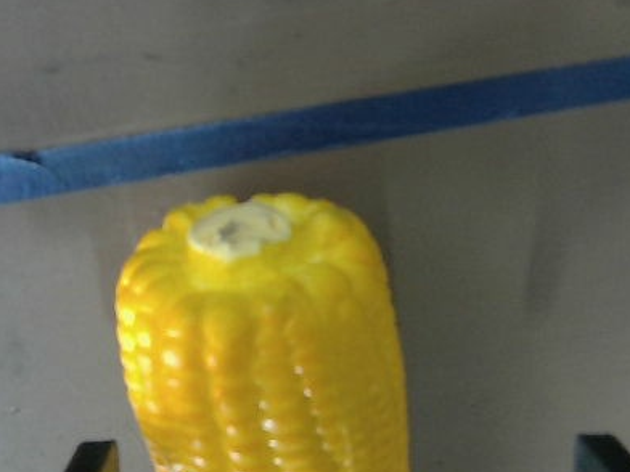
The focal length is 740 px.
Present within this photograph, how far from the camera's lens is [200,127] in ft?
0.466

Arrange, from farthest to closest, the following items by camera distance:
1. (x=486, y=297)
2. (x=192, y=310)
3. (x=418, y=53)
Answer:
(x=486, y=297) > (x=418, y=53) > (x=192, y=310)

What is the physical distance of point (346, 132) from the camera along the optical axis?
0.148m

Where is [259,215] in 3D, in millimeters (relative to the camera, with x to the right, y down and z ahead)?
(-10, -4, 132)

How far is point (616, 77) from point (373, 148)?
0.051 meters

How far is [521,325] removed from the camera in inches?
7.23

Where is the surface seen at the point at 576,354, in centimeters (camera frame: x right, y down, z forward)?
(6.5, 2.9, 19.2)

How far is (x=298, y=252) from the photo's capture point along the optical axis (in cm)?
12.7

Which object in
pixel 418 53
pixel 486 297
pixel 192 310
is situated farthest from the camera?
pixel 486 297

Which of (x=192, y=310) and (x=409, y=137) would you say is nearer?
(x=192, y=310)

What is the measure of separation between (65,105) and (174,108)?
20mm

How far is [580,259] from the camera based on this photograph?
176 mm

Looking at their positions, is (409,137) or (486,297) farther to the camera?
(486,297)

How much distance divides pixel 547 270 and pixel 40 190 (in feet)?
0.372

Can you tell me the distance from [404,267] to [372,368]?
0.042m

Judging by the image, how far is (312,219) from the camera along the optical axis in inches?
5.26

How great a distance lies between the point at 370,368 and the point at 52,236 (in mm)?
69

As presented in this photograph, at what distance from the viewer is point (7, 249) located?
148mm

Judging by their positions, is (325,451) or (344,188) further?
(344,188)

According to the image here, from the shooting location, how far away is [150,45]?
0.432ft

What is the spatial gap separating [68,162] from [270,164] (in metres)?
0.039

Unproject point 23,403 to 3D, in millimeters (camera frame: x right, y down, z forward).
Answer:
(-66, 38, 170)

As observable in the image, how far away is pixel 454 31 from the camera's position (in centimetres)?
14.0
